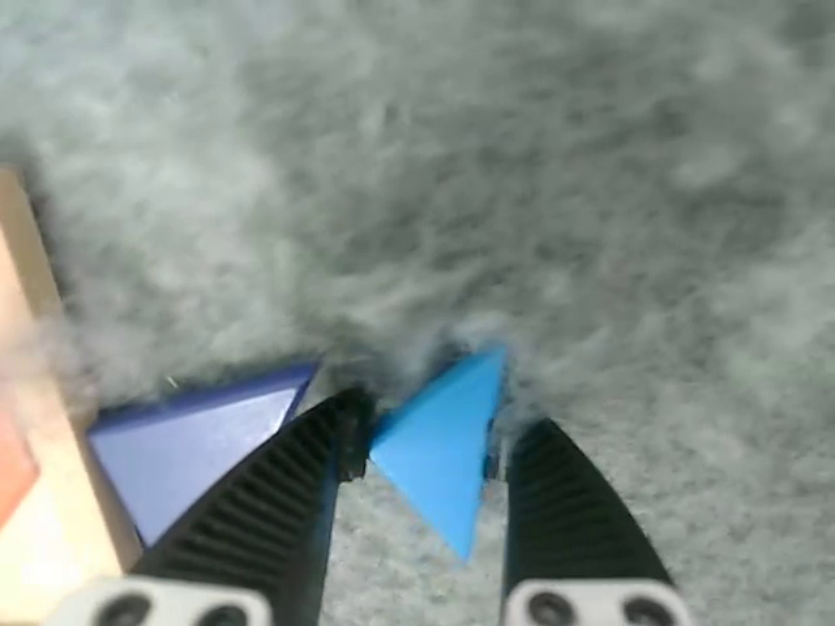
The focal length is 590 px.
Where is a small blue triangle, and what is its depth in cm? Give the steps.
Pixel: (431, 444)
Endpoints: (376, 434), (485, 454)
Size in pixels = sqrt((485 - 376)^2 + (454 - 434)^2) = 111 px
Real size: about 2.2 cm
Depth = focal length * real size / size in pixels = 590 * 2.2 / 111 = 11.7 cm
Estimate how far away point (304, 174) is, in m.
0.101
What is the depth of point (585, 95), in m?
0.094
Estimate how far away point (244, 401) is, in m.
0.112
